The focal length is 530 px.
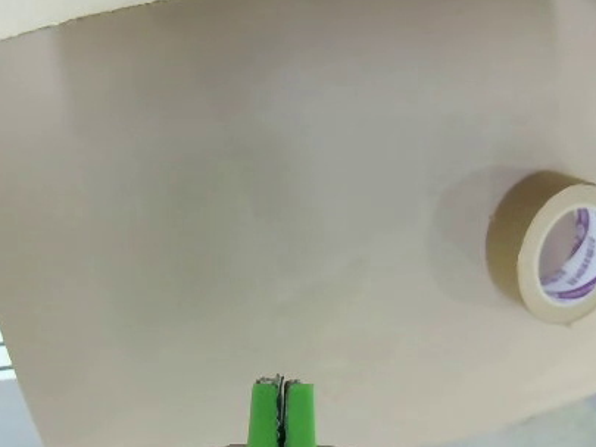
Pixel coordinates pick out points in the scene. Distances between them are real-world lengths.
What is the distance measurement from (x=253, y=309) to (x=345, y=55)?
19.4cm

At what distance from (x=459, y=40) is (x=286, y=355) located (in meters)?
0.272

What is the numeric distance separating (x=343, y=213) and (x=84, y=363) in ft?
0.747

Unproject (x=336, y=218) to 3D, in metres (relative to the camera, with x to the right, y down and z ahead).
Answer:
(0.028, -0.004, 0.383)

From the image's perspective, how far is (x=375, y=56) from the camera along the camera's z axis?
358 mm

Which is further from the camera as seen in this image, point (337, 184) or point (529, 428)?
point (529, 428)

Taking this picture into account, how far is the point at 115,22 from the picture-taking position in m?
0.320

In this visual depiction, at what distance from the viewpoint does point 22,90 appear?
320mm

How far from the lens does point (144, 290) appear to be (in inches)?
14.66

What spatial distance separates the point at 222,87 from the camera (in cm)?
34.5

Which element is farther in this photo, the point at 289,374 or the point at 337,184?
the point at 289,374

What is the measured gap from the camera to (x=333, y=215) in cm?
38.2

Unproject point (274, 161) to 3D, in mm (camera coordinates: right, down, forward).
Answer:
(-16, -43, 365)

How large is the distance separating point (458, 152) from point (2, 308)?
1.189 ft

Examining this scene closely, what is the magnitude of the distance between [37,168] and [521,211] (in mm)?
349

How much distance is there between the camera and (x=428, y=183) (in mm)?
389

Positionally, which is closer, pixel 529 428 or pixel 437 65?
pixel 437 65

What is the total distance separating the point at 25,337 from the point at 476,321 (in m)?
0.365

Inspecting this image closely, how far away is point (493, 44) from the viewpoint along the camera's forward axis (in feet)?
1.212

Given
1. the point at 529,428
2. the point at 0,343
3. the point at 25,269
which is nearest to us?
the point at 25,269

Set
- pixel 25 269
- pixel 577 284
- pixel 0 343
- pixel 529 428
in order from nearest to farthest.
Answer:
pixel 25 269, pixel 577 284, pixel 0 343, pixel 529 428

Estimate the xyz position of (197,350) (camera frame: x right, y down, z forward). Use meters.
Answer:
(-0.075, 0.096, 0.392)

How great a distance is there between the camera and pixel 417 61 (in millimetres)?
363
